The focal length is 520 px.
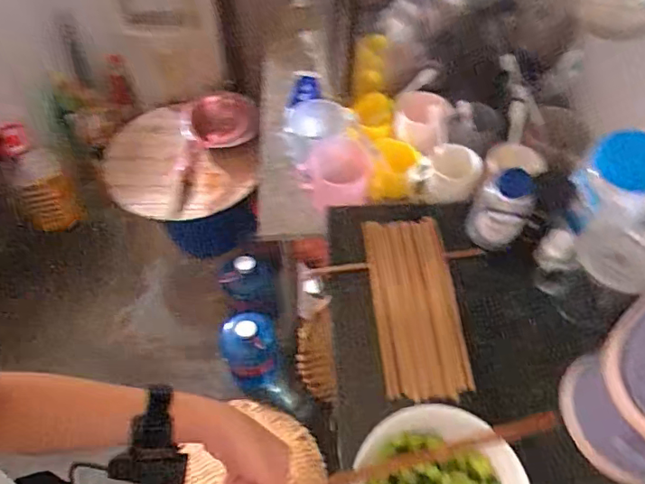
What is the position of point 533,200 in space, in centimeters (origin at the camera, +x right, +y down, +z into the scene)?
(27.4, -5.5, 67.9)

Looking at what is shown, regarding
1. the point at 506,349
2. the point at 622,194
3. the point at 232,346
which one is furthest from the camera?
the point at 232,346

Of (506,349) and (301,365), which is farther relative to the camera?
(301,365)

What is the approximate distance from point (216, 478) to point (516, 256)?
83.5 cm

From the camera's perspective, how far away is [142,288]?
169.1 cm

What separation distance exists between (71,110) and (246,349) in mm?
905

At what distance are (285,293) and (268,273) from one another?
0.073 m

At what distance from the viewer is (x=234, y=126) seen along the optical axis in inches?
57.16

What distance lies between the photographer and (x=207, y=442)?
0.498m

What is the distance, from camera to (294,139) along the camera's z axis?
2.908ft

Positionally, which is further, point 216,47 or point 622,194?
point 216,47

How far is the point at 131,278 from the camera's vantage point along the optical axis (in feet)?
5.525

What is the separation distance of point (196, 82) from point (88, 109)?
1.129ft

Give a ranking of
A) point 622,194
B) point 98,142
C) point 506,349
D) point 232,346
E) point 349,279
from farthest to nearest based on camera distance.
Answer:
point 98,142, point 232,346, point 349,279, point 506,349, point 622,194

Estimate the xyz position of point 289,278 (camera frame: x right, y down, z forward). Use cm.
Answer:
(-8.3, 9.2, 132.2)

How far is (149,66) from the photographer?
151.0 cm

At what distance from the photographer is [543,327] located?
28.43 inches

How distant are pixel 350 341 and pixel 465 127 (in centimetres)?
62.0

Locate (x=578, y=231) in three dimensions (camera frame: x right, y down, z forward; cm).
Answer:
(33.8, -1.4, 69.0)

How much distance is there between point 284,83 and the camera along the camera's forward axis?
105.9cm

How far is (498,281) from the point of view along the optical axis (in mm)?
733

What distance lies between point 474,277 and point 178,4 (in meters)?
1.045

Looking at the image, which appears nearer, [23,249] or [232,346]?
[232,346]
